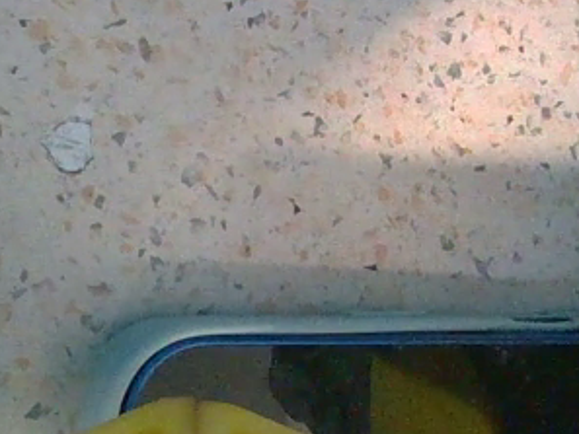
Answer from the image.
the phone at column 437, row 413 camera range = 14.5 cm
pixel column 102, row 164 vs pixel column 322, row 263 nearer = pixel column 102, row 164
pixel column 392, row 32 → the phone at column 437, row 413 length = 7.2 cm
